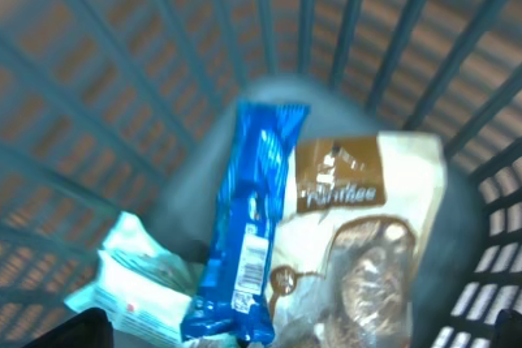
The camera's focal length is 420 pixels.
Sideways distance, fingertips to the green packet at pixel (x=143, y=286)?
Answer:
Probably 10.0 centimeters to the left.
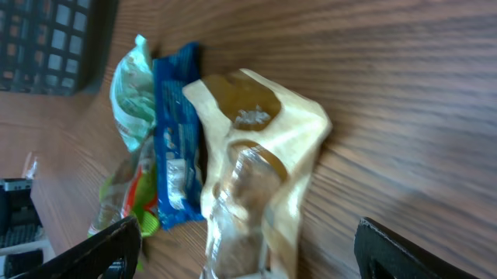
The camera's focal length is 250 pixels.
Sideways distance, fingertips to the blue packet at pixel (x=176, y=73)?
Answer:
Probably 7.3 centimeters to the left.
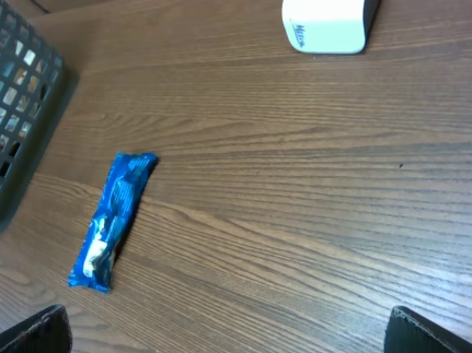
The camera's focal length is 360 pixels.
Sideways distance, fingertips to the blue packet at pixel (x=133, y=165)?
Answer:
Probably 12.6 centimeters to the left.
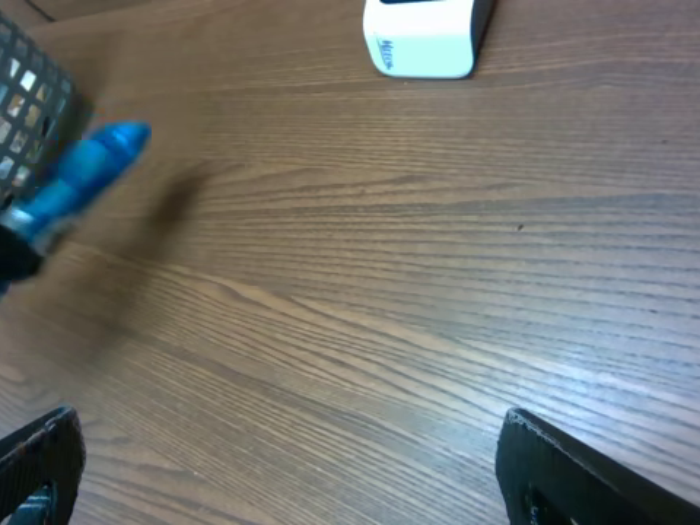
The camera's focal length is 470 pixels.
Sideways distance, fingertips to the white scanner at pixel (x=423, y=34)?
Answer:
Probably 10.3 centimeters to the right.
